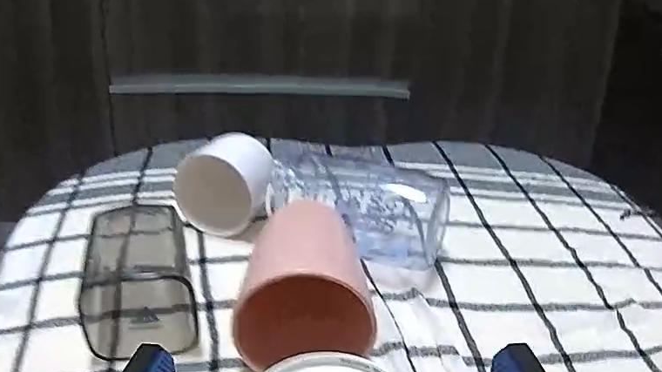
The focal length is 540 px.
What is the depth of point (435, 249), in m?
0.38
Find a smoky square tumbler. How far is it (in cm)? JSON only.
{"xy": [137, 280], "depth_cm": 27.8}
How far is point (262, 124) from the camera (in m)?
1.04
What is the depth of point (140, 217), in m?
0.33
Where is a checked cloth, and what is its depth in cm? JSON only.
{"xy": [557, 285], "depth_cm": 37.6}
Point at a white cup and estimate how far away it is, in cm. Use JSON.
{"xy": [224, 185], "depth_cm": 39.3}
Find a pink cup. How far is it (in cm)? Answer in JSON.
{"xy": [305, 298], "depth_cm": 27.5}
